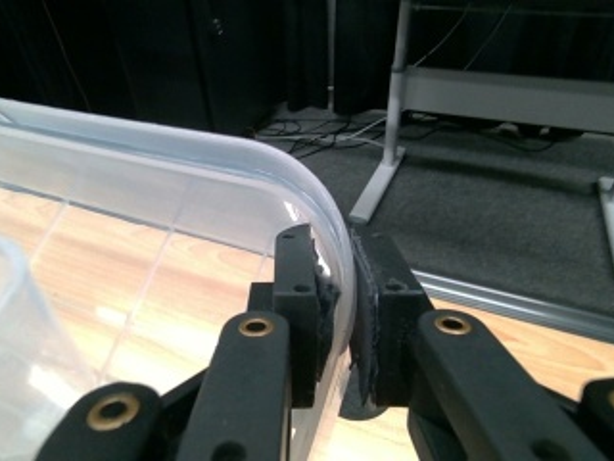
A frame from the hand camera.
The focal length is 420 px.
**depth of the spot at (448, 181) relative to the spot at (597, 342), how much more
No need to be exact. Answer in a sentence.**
I'd say 1.3 m.

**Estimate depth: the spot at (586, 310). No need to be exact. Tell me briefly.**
Roughly 1.1 m from the viewpoint.

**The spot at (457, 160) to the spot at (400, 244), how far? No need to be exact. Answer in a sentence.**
It comes to 0.6 m.

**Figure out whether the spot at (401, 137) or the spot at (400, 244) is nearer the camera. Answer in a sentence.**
Pretty sure it's the spot at (400, 244).

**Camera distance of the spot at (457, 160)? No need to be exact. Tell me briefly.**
Around 1.7 m.

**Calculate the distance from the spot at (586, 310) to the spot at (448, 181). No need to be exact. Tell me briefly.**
Estimated: 0.6 m.

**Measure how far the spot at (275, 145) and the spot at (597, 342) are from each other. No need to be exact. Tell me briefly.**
Around 1.6 m, point to point.

